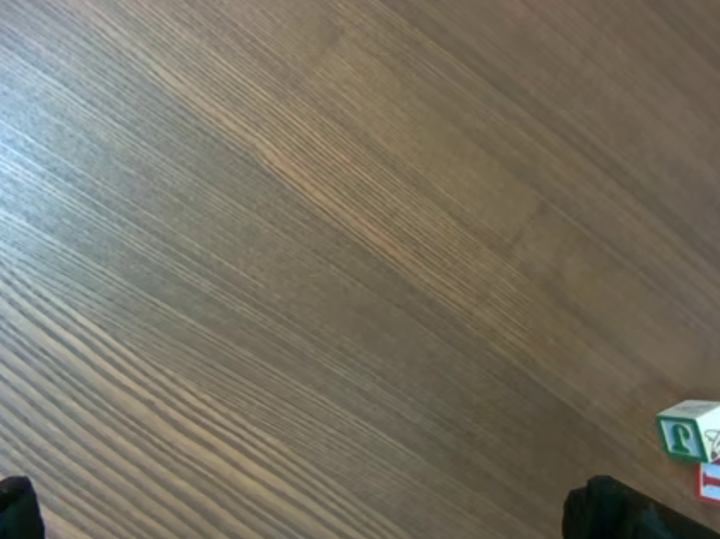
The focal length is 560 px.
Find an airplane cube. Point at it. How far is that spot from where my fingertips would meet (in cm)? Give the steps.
Where the fingertips would meet: at (307, 508), depth: about 9.5 cm
Airplane cube: at (698, 429), depth: about 34.3 cm
Ahead = object depth - fingertip depth = 34.3 - 9.5 = 24.8 cm
Right of the fingertips: about 24.1 cm
Down from the fingertips: about 4.0 cm
Straight-line distance = sqrt(ahead^2 + right^2 + down^2) = sqrt(24.8^2 + 24.1^2 + 4.0^2) = 34.8 cm
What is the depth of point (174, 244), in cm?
29.2
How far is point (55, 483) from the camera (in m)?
0.265
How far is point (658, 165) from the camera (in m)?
0.394
